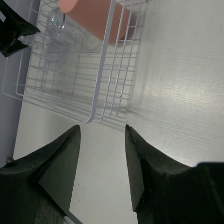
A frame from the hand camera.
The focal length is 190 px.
Query: gripper axis vs the rack at 100,64: inside 3 centimeters? Write 1 for yes and 0 for no.
Result: 0
Query: What direction, left or right, puts the gripper in line with the pink cup at 90,10?
Result: left
Query: Approach-axis distance from fingertips to the rack at 100,64, please. Round it.
Result: 18 centimeters
Query: how much further does the gripper need to advance to be level with the pink cup at 90,10
Round it.
Result: 26 centimeters
